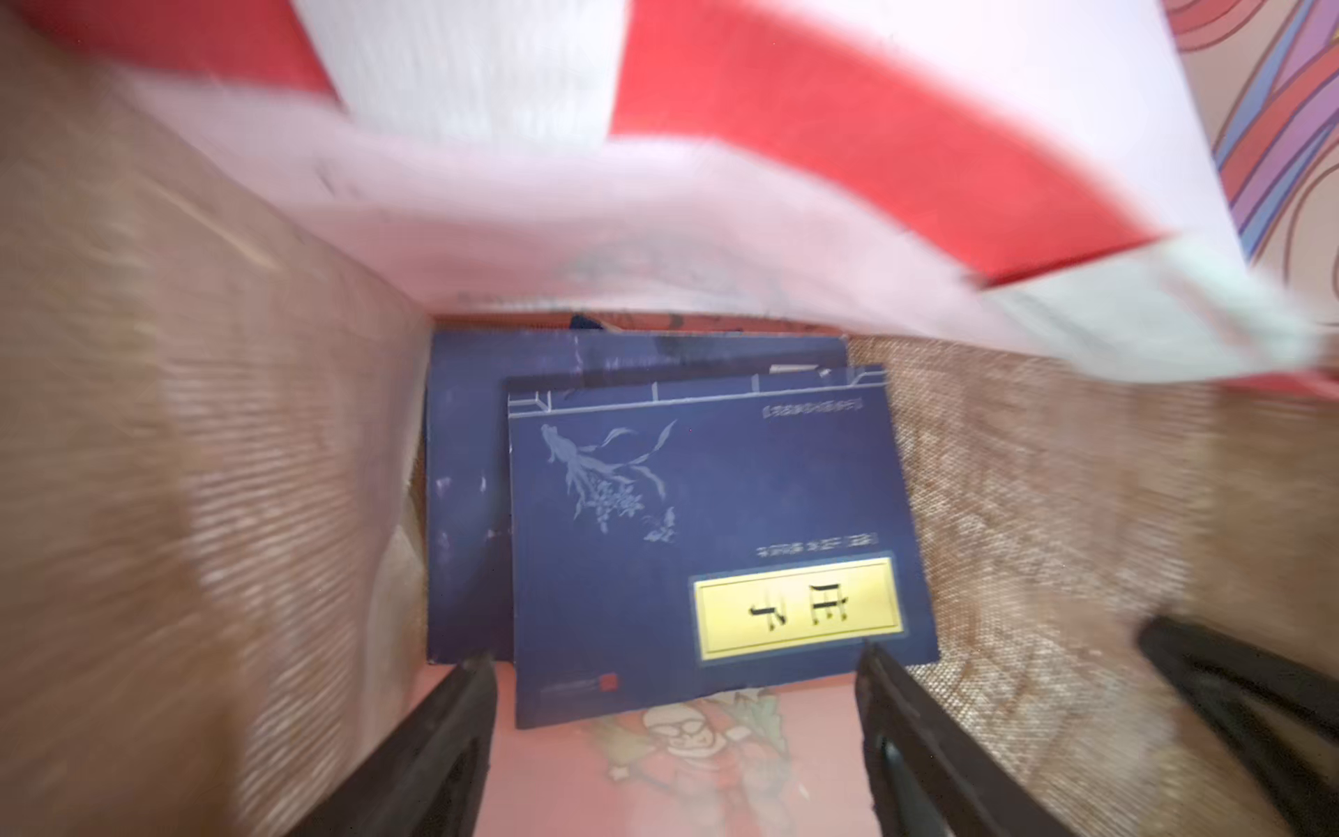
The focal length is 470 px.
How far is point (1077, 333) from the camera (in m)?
0.119
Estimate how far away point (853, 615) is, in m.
0.213
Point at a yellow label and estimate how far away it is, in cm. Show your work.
Position in the image: (802, 605)
Edges: (698, 621), (896, 591)
Apparent size = √((896 - 698)² + (621 - 591)²) = 200 px
True size ≈ 9.2 cm
Depth = focal length · true size / apparent size = 470 · 9.2 / 200 = 21.6 cm
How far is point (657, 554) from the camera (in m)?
0.207
